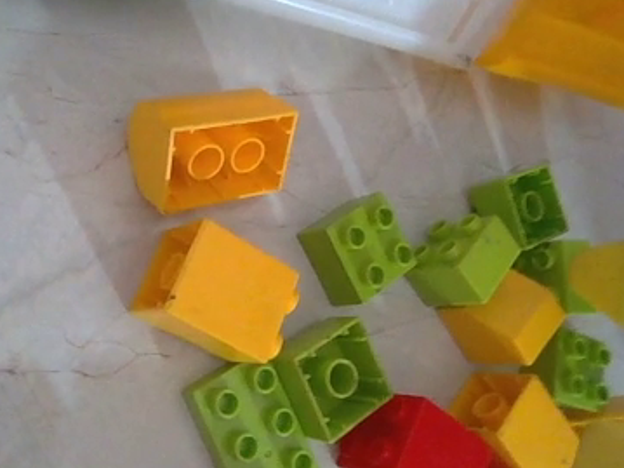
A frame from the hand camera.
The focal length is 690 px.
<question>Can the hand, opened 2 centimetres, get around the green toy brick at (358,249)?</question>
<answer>No</answer>
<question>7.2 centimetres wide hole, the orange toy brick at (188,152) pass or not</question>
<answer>Yes</answer>
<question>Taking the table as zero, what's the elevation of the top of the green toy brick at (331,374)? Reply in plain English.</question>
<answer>Its top is 2.4 centimetres up.</answer>
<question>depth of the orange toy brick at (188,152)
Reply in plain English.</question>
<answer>21.4 centimetres or so.</answer>
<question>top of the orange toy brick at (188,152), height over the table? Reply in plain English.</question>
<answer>Its top is 3.7 centimetres up.</answer>
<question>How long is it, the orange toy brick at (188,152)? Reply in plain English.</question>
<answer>around 5.4 centimetres</answer>
